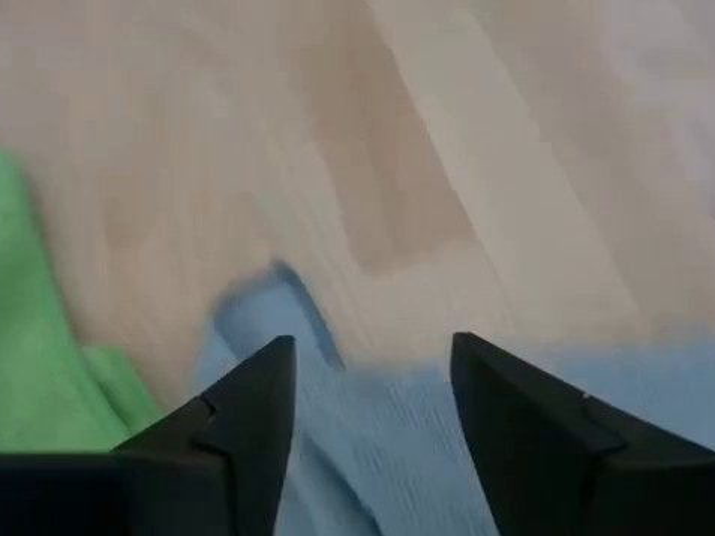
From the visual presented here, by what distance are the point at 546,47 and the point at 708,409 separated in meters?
0.166

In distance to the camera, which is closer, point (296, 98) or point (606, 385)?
point (606, 385)

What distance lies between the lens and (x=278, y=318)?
0.177 metres

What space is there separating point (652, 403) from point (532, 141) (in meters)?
0.112

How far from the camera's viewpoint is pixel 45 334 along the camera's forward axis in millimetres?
167

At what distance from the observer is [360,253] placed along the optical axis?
189 mm

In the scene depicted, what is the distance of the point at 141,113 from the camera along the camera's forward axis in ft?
0.682

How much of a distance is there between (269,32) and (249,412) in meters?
0.209

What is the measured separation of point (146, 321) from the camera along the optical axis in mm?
175

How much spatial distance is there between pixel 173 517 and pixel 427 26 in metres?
0.240

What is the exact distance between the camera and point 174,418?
65mm

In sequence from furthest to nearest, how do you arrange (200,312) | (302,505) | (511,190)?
(511,190), (200,312), (302,505)

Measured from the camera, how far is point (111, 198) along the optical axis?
19.2 centimetres

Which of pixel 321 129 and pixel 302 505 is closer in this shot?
pixel 302 505

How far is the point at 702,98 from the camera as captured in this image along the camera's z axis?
225 mm

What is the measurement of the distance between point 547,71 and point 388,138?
0.272 ft

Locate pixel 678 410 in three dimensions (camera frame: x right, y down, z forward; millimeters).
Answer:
(111, 50, 174)

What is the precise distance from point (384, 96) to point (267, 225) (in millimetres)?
80

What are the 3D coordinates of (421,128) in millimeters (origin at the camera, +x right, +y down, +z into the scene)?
(27, -60, 212)

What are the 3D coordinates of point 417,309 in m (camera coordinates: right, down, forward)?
(0.022, 0.015, 0.182)

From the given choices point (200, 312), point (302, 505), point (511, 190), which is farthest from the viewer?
point (511, 190)

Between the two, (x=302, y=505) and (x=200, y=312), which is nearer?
(x=302, y=505)

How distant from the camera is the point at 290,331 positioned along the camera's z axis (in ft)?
0.577
